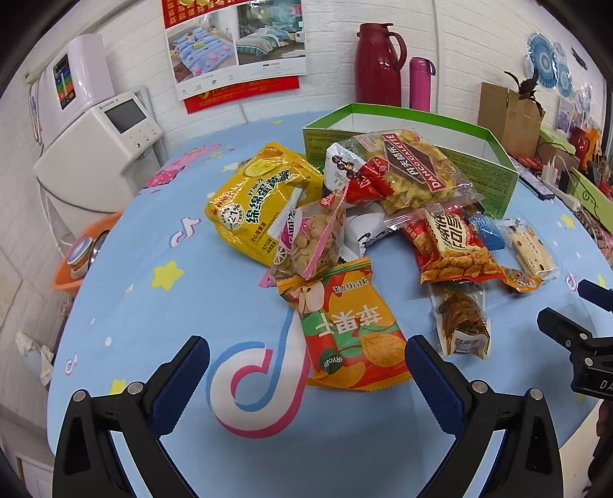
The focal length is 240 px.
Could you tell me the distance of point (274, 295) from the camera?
18.9 centimetres

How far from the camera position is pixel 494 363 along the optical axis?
123 millimetres

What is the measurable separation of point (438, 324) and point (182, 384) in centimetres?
15.5

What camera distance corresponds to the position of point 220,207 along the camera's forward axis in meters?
0.192

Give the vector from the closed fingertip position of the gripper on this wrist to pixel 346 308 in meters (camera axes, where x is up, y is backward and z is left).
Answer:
(0.010, -0.021, -0.026)

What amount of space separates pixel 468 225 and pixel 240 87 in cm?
69.3

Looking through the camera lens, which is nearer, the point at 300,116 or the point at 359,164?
the point at 359,164

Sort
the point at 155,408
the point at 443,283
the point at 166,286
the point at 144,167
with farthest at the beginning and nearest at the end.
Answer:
1. the point at 144,167
2. the point at 166,286
3. the point at 443,283
4. the point at 155,408

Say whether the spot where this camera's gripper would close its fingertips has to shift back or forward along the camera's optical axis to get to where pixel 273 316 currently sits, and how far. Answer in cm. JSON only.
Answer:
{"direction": "forward", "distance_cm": 4.6}

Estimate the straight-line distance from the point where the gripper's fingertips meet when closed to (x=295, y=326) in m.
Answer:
0.039

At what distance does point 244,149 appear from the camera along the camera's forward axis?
438 mm

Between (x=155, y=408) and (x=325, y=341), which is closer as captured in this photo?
(x=155, y=408)

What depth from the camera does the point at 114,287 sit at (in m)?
0.218

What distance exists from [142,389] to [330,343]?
4.01 inches

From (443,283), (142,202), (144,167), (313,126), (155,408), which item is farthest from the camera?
(144,167)

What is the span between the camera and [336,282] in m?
0.163

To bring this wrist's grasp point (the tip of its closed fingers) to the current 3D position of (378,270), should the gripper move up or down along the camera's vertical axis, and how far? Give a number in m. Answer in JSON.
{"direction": "up", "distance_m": 0.034}

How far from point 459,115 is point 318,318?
3.073ft

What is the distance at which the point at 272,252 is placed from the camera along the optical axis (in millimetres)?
196

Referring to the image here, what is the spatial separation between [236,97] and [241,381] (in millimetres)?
733

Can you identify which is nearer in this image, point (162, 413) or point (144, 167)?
point (162, 413)

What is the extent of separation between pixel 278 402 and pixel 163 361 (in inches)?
4.03

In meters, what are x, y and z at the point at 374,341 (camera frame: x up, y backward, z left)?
(-0.044, -0.138, -0.041)

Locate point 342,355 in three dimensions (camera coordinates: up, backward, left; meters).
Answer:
(-0.051, -0.134, -0.021)

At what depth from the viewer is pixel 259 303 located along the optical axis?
185 millimetres

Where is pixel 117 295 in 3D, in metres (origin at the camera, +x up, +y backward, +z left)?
(-0.030, -0.209, 0.222)

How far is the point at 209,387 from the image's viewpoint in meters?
0.143
